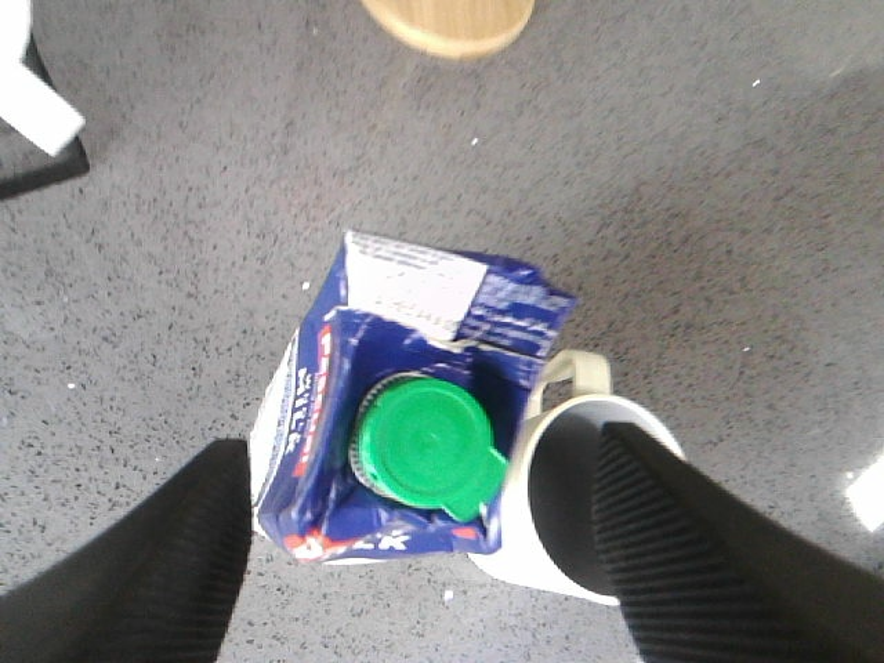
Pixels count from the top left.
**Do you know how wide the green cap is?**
The green cap measures 3.9 centimetres across.

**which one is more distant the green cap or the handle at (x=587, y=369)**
Of the green cap and the handle at (x=587, y=369), the camera is farther from the handle.

